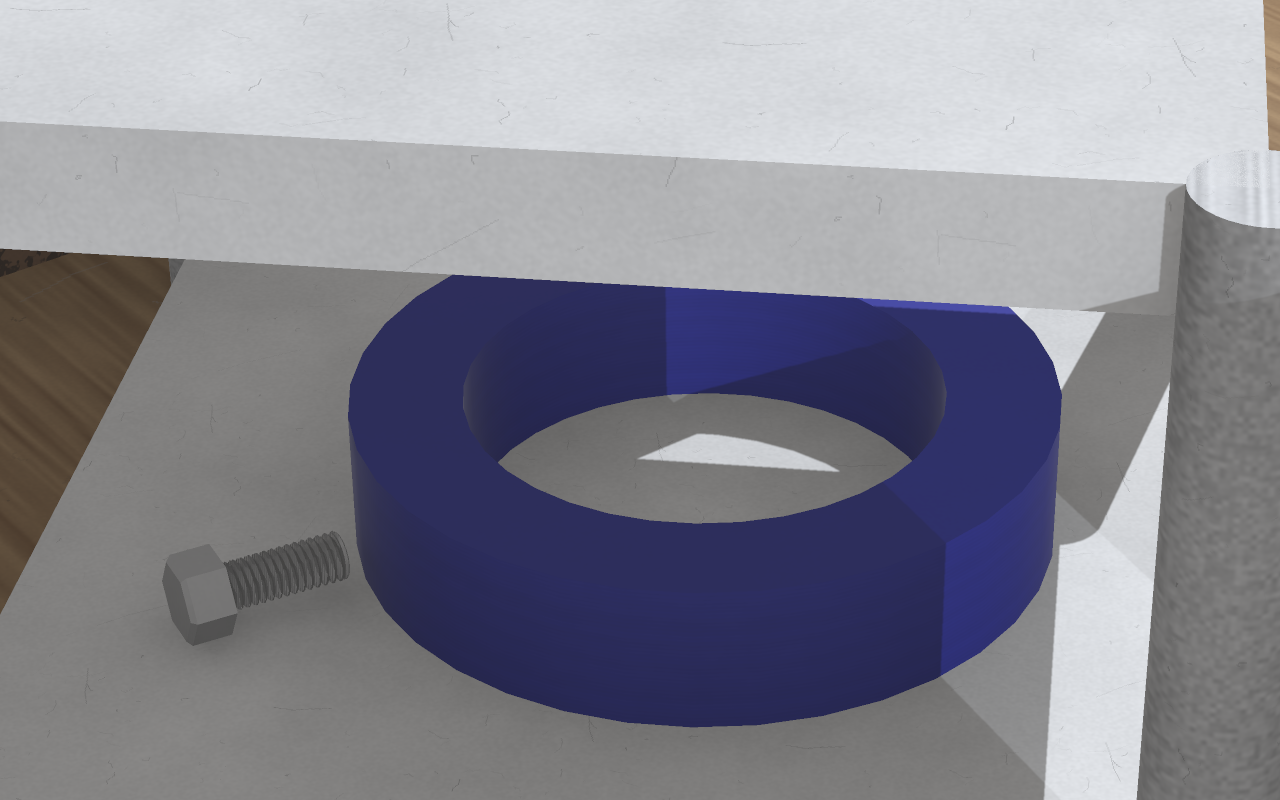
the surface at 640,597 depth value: 48.6 centimeters
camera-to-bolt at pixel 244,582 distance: 51.6 centimeters
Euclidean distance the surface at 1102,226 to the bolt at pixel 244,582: 22.1 centimeters
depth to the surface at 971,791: 48.3 centimeters
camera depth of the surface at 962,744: 49.3 centimeters
